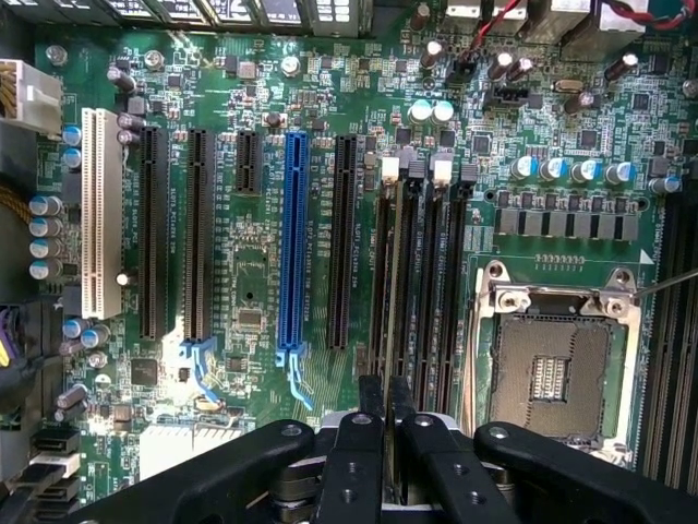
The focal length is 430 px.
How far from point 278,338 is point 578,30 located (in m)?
0.171

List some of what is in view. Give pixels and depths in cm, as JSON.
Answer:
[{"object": "white latch", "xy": [389, 166], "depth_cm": 16.6}, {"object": "long blue connector", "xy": [292, 241], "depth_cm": 18.0}, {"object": "open CPU socket", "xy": [551, 372], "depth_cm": 19.0}, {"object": "green motherboard", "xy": [252, 251], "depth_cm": 18.7}]

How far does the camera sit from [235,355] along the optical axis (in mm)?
192

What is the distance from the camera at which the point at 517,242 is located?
0.186 meters

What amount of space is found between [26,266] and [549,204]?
0.229 meters

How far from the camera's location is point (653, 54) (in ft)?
0.587

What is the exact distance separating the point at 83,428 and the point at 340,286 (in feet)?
0.445

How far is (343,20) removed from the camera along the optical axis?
6.55 inches

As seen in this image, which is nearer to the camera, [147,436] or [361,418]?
[361,418]

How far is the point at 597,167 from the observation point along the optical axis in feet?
0.590

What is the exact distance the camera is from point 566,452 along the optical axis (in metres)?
0.094

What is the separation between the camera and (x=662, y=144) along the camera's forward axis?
0.181 m

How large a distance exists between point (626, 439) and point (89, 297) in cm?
24.3

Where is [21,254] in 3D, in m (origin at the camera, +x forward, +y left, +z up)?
(0.184, 0.141, 0.005)

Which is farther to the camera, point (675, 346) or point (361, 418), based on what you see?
point (675, 346)

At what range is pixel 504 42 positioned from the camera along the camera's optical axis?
178mm

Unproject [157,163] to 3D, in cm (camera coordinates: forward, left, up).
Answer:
(17.5, 7.8, 4.3)
